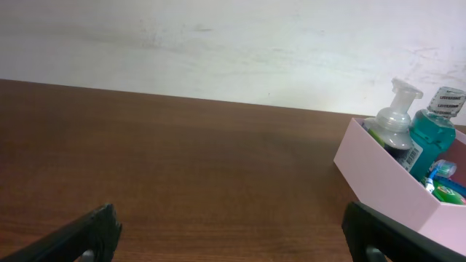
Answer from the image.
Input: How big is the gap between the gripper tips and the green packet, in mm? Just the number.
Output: 417
